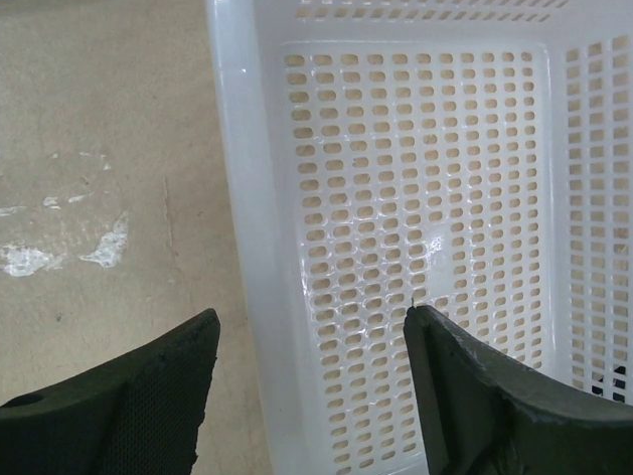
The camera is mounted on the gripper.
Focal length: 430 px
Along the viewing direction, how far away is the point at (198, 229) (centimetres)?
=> about 23.2 cm
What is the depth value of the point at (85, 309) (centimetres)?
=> about 22.1 cm
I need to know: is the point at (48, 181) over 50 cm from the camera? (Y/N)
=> N
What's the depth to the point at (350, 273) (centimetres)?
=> about 26.2 cm
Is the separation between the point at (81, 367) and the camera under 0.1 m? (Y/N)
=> N
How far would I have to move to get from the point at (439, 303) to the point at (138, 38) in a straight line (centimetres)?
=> about 23.0 cm
